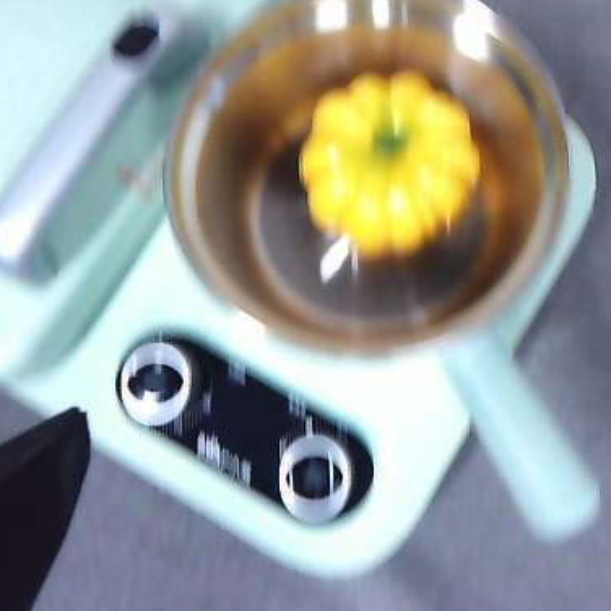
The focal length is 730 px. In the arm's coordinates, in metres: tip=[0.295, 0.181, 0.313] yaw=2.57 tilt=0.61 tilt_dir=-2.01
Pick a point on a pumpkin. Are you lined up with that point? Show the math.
Pumpkin: at (390, 160)
Going straight down, the gripper lands at: (402, 429)
Offset right in the picture ≈ -0.003 m
Offset up in the picture ≈ 0.112 m
Picture right, in the arm's axes = (cos(yaw), sin(yaw)) = (cos(2.57), sin(2.57)) = (-0.841, 0.541)
Picture up, in the arm's axes = (-sin(yaw), cos(yaw)) = (-0.541, -0.841)
Move = offset right × picture right + offset up × picture up = -0.003 × (-0.841, 0.541) + 0.112 × (-0.541, -0.841) = (-0.058, -0.096) m
Goal = tip + move = (0.295, 0.181) + (-0.058, -0.096) = (0.237, 0.085) m
Distance to move = √((-0.058)² + (-0.096)²) = 0.112 m
Lined up (within 0.02 m)? 0.112 ≥ 0.02, so no
